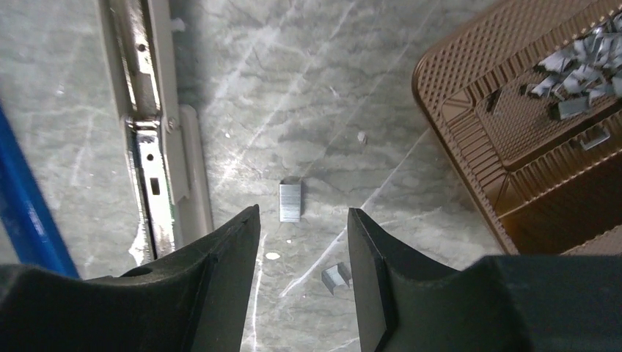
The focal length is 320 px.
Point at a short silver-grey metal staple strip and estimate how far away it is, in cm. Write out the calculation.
Location: (291, 202)
Edges: (279, 199), (302, 199)
Span in pixels = 302 - 279 = 23 px
Actual span ≈ 1.4 cm
Depth = focal length × actual span / span in pixels = 320 × 1.4 / 23 = 19.5 cm
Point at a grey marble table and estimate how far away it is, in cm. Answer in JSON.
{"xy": [309, 88], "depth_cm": 17.1}
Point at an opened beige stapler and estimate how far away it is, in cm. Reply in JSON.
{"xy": [150, 138], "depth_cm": 15.5}
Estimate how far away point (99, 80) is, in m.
0.169
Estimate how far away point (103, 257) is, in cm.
20.7
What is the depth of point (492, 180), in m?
0.180
